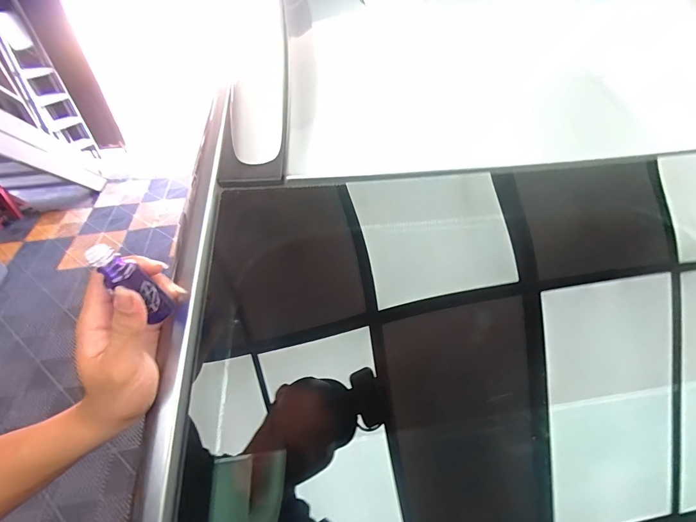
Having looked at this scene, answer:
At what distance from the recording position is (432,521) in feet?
3.613

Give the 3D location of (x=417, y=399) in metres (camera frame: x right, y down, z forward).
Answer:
(0.224, 0.447, 1.186)

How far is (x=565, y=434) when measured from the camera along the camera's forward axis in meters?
1.090

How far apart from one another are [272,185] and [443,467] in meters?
1.101

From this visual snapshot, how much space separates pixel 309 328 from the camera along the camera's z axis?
842 mm

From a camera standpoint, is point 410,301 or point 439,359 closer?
point 410,301

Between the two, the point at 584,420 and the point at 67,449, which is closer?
the point at 67,449

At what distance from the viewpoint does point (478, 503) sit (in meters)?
1.075

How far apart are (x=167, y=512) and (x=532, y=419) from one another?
40.65 inches

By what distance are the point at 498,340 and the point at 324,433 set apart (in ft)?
2.431

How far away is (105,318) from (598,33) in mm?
1225

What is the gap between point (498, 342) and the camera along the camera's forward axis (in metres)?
1.110

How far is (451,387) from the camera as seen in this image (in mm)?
1161

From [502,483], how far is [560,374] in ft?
1.176

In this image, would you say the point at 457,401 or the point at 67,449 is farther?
the point at 457,401

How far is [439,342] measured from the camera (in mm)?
1178

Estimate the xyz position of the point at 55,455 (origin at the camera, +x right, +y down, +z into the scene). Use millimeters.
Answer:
(-239, 159, 300)

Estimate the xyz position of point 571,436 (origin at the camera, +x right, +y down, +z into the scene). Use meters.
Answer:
(0.658, 0.516, 1.079)

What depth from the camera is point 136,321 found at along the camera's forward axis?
0.275 meters

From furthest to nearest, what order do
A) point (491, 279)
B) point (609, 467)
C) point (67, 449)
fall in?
point (609, 467)
point (491, 279)
point (67, 449)

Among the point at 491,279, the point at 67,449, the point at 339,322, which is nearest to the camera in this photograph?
the point at 67,449

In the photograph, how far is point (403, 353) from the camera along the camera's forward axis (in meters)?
1.197
